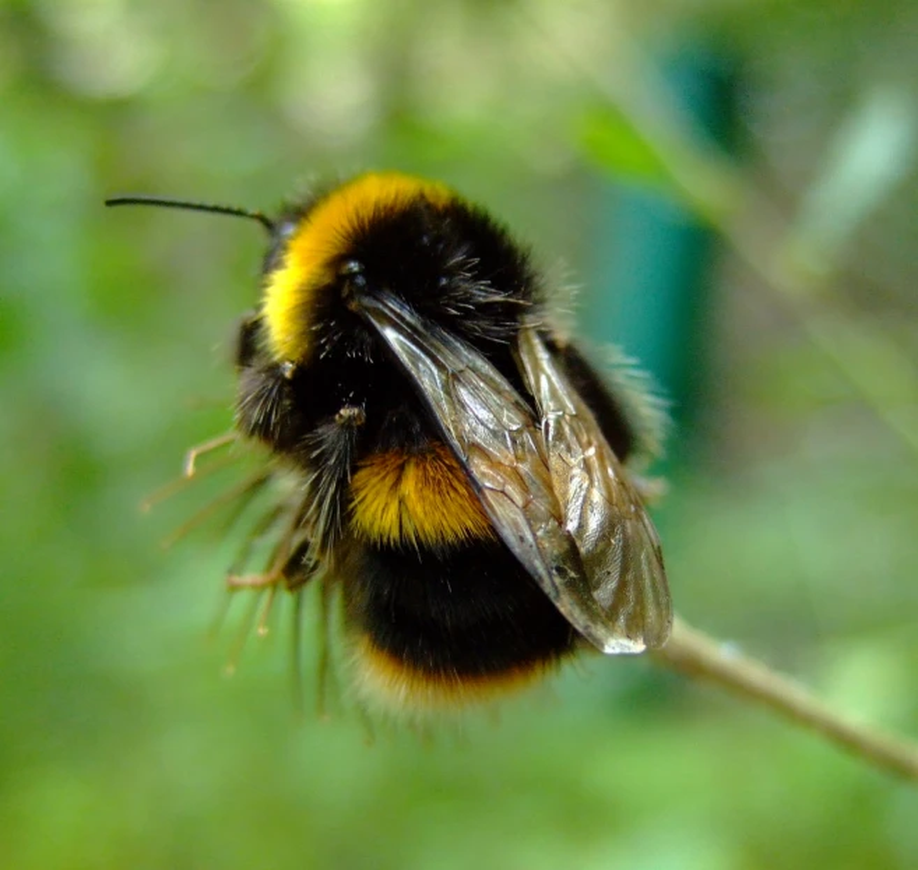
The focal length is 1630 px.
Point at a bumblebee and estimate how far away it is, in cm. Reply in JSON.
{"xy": [440, 450], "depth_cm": 5.2}
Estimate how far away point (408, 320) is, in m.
0.053
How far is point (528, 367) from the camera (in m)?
0.053
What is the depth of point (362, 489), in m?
0.052
